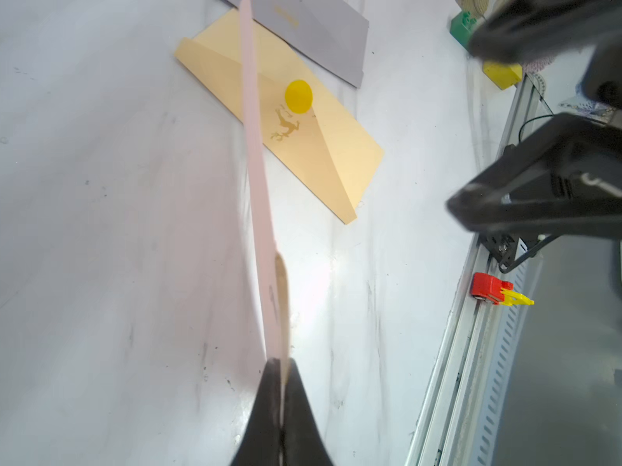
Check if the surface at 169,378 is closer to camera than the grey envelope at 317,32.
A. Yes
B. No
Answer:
A.
